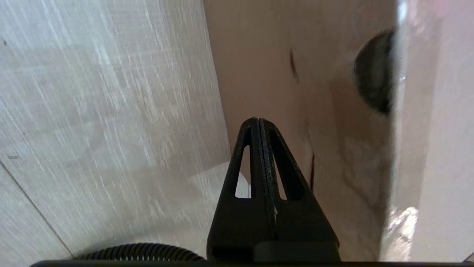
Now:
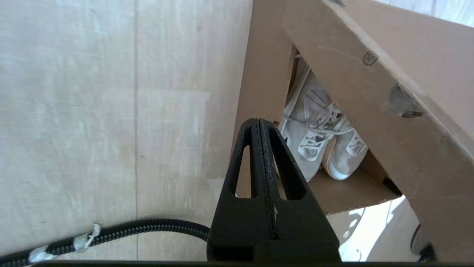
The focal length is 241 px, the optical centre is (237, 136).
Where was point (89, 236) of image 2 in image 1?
out of view
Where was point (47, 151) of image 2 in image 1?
out of view
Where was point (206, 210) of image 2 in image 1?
[190, 210]
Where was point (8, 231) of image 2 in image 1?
out of view
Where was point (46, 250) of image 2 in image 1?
out of view
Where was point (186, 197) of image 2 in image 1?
[147, 202]
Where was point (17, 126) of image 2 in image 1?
out of view
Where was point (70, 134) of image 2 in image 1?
out of view
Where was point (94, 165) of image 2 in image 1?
out of view
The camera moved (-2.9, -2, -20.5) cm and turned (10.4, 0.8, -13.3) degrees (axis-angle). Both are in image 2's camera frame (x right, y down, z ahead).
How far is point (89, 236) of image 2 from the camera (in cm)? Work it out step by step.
Match in image 1: out of view, so can't triangulate
Estimated depth ≈ 40.0 cm
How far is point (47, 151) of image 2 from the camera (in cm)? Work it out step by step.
Match in image 1: out of view, so can't triangulate
Estimated depth ≈ 33.8 cm
